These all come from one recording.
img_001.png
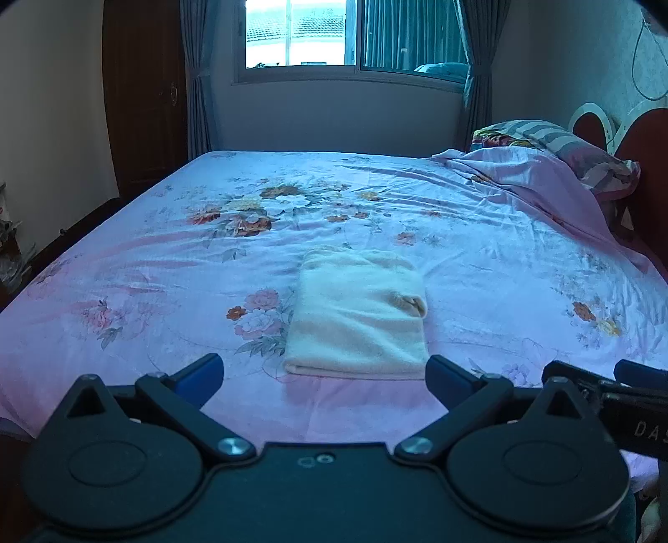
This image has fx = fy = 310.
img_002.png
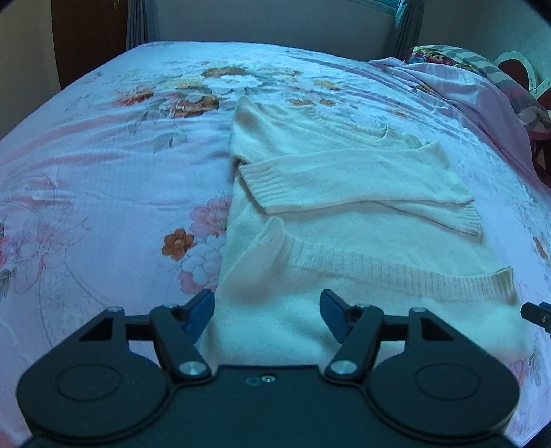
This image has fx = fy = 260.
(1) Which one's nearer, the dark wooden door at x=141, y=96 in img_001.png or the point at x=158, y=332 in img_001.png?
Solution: point at x=158, y=332 in img_001.png
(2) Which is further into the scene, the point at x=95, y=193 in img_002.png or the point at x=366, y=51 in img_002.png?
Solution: point at x=366, y=51 in img_002.png
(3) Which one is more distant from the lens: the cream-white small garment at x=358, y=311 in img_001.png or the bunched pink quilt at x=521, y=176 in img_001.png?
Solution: bunched pink quilt
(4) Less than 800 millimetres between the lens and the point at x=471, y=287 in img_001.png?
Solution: Yes
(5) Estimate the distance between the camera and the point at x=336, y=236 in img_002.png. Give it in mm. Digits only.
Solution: 245
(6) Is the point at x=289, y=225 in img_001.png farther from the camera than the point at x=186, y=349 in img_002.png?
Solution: Yes
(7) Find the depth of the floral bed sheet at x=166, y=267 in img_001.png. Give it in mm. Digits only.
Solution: 583
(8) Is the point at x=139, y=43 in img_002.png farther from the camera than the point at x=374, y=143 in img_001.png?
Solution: No
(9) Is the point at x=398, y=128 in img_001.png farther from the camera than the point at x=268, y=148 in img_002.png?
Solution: Yes
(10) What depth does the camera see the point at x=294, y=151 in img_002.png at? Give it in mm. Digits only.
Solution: 332
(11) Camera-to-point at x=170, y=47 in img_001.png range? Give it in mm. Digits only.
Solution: 1601
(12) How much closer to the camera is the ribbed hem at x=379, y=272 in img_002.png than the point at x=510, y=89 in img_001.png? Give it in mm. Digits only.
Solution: 1373
